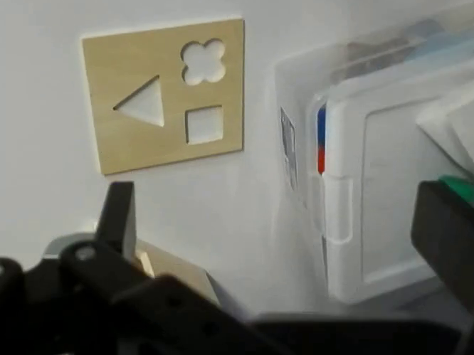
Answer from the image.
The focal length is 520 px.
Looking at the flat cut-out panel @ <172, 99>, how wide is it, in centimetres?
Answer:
13.3 centimetres
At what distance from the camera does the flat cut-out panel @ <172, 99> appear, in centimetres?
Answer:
44.1 centimetres
